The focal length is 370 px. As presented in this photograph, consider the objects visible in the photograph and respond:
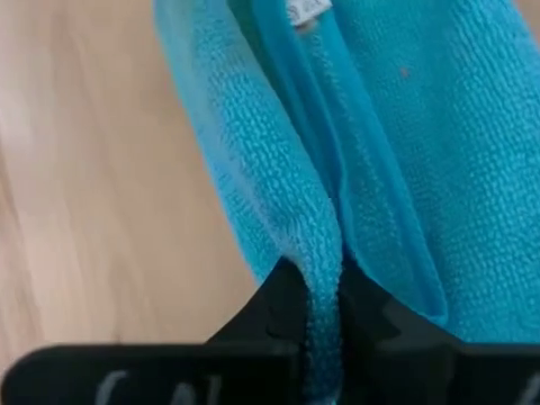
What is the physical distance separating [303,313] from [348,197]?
54 mm

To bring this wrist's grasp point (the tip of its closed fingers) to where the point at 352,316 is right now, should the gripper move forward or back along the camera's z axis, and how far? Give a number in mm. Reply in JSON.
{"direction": "back", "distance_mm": 44}

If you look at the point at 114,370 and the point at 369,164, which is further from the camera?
the point at 369,164

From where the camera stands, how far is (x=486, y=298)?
100 millimetres

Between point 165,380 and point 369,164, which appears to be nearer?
point 165,380

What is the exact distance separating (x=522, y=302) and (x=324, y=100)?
82 mm

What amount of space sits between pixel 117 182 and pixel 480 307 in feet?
0.43

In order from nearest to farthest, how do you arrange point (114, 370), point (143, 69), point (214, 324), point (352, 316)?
point (114, 370) → point (352, 316) → point (214, 324) → point (143, 69)

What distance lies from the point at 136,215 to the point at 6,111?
8.4 centimetres

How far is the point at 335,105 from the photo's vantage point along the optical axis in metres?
0.12

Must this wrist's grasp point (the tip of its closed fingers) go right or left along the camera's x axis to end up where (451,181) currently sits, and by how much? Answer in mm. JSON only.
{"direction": "right", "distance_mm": 40}

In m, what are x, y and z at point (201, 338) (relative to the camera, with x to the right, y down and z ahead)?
(-0.023, 0.046, 0.124)

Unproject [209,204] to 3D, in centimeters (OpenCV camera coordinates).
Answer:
(-2.2, 0.1, 13.2)

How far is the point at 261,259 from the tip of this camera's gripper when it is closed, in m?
0.02

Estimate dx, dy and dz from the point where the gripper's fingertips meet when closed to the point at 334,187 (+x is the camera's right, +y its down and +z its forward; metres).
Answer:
(0.006, -0.023, 0.003)

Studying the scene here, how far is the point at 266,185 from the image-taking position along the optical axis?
0.314ft

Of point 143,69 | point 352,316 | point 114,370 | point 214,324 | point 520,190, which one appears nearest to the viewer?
point 114,370

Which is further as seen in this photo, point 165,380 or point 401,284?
point 401,284

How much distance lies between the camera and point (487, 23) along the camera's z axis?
0.344 ft

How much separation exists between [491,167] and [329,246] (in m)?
0.06

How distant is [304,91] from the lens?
0.389 ft

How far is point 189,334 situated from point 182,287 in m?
0.02

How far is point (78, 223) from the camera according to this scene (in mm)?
145

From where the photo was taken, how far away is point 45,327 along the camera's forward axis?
14.0 cm

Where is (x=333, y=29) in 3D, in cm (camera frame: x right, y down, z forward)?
(2.2, -5.9, 12.3)

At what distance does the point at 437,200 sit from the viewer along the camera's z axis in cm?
10.9

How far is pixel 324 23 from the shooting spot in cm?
12.4
